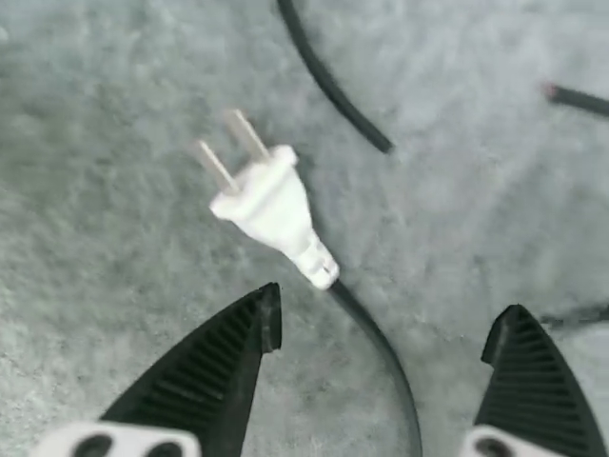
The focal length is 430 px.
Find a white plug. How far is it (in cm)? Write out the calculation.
Position in the image: (265, 202)
Edge pixels: (249, 236), (295, 172)
Apparent size = sqrt((295 - 249)**2 + (236 - 172)**2) = 79 px
True size ~ 2.2 cm
Distance = focal length * true size / apparent size = 430 * 2.2 / 79 = 12.0 cm
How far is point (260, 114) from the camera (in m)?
0.110
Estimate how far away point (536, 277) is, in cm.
13.6
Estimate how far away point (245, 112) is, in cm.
10.9
